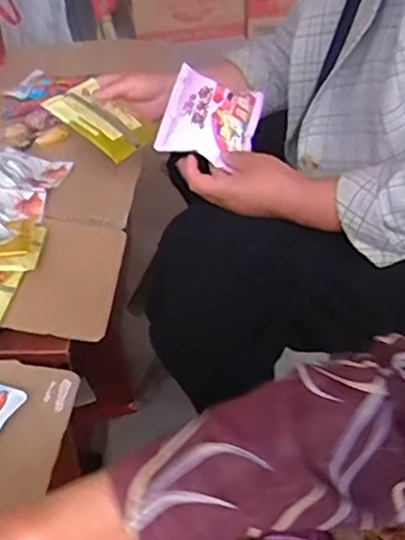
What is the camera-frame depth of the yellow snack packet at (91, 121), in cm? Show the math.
Edge pixels: (41, 103), (156, 130)
Real size parallel to the image plane ≈ 16.4 cm
Size in pixels = √((156 - 41)² + (130 - 103)²) = 118 px
Focal length ≈ 620 px
Distance = focal length · real size / size in pixels = 620 · 16.4 / 118 = 86.2 cm
